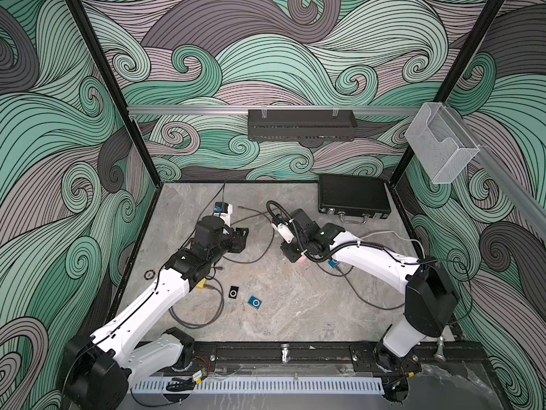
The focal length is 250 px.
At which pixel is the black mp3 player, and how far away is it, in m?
(234, 290), 0.877 m
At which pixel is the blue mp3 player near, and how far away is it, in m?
(256, 303), 0.849 m
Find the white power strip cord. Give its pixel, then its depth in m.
(407, 240), 1.026 m
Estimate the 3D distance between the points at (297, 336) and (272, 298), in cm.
14.2
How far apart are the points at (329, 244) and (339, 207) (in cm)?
51.4
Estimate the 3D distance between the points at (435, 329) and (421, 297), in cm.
7.8
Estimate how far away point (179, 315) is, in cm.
83.1
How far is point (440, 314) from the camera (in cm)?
45.4
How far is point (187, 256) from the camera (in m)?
0.573
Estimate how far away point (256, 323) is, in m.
0.819
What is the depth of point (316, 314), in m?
0.839
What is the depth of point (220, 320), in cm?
82.4
